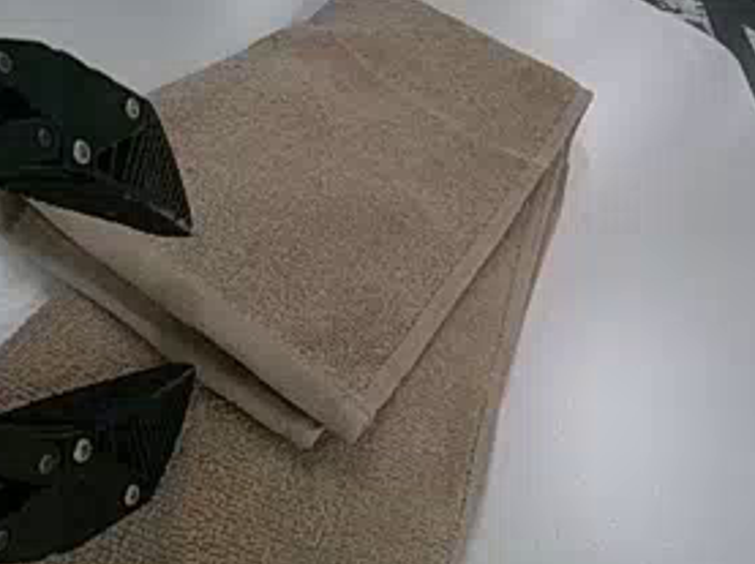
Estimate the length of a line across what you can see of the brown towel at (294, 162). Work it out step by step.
Physical size: about 16.4 cm
Endpoints: (183, 80), (464, 287)
Size in pixels = sqrt((464 - 183)^2 + (287 - 80)^2) = 349 px
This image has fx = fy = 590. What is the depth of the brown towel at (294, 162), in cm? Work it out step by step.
Depth = focal length * physical size / size in pixels = 590 * 16.4 / 349 = 27.7 cm
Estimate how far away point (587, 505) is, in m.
0.240
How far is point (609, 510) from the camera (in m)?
0.242
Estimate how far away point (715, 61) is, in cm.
62.0
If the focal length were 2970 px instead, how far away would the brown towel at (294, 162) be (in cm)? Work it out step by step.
Depth = focal length * physical size / size in pixels = 2970 * 16.4 / 349 = 139.6 cm
